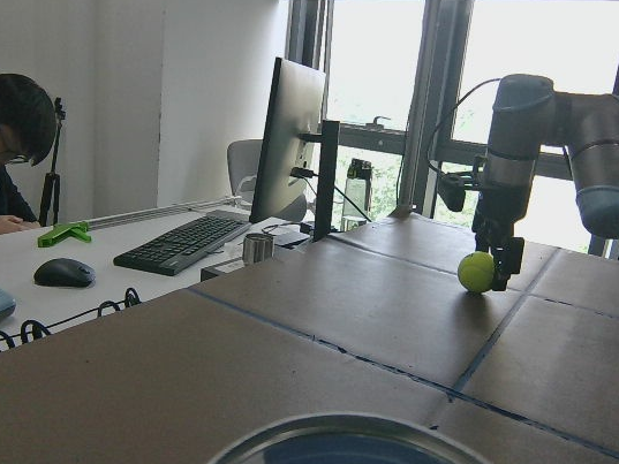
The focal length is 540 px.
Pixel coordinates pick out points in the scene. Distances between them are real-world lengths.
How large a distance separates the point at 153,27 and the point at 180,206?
972 mm

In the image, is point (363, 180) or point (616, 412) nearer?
point (616, 412)

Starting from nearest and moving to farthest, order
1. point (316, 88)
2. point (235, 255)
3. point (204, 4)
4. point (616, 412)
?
point (616, 412) < point (235, 255) < point (316, 88) < point (204, 4)

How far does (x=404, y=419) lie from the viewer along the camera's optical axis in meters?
0.517

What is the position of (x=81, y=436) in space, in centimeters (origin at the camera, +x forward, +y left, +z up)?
(44.6, 18.9, -17.0)

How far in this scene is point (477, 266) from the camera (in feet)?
2.811

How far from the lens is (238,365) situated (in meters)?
0.583

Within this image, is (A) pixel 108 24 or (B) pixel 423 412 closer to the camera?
(B) pixel 423 412

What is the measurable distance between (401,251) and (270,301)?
1.307ft

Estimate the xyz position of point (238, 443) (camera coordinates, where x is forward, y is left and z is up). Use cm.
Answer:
(45.5, 6.0, -17.8)

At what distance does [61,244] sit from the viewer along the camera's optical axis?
3.959ft

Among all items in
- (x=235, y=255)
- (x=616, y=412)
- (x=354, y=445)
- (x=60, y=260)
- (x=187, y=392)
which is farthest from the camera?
(x=235, y=255)

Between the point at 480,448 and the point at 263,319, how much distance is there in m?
0.315

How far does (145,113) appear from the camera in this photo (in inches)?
90.58

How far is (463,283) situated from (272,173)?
0.415 meters

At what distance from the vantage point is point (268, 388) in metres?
0.546

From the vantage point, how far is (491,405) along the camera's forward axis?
1.831 feet

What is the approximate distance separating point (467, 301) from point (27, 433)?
629mm

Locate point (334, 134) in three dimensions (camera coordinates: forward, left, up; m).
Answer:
(1.219, -0.058, 0.224)

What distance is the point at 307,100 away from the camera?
1.209 meters

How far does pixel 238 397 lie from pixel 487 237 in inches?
19.08

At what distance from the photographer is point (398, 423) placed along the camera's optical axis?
20.05 inches
